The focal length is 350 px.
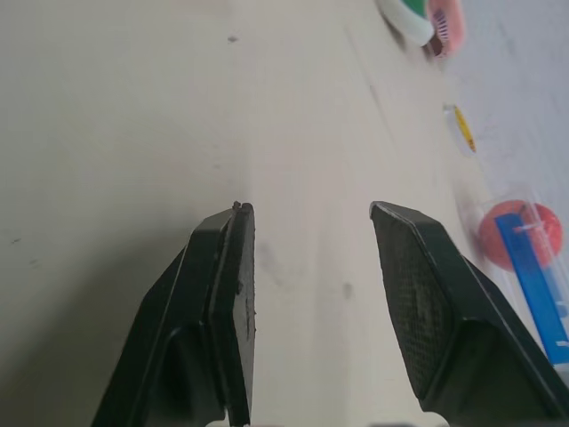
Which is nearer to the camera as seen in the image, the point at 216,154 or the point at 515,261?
the point at 216,154

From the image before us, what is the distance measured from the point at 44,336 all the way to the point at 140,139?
0.057 metres

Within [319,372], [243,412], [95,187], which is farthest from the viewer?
[319,372]

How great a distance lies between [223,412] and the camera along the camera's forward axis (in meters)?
0.066

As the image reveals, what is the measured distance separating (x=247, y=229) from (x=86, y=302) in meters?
0.040

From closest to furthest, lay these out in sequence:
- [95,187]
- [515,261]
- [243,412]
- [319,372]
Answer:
[243,412] < [95,187] < [319,372] < [515,261]

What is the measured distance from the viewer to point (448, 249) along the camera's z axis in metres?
0.067

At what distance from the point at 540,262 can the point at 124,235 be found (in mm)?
384

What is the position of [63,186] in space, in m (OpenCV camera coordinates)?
(-0.051, -0.007, 0.080)

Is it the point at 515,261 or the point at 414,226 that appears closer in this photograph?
the point at 414,226

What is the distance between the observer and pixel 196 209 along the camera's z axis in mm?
107

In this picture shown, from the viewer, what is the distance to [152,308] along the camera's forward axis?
63 mm

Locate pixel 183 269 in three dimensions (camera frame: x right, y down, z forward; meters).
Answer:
(-0.020, 0.011, 0.068)

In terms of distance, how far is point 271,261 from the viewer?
126mm

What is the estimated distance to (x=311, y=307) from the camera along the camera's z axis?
13.4 cm

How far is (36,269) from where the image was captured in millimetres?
71

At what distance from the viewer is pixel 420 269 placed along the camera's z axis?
68 millimetres

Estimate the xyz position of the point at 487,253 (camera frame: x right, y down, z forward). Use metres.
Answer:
(0.214, 0.040, 0.369)

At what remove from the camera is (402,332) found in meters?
0.080

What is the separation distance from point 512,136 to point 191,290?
672mm

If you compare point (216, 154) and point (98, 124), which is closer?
point (98, 124)

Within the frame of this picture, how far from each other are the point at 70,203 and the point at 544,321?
0.410m

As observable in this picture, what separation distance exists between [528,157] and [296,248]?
0.605 metres
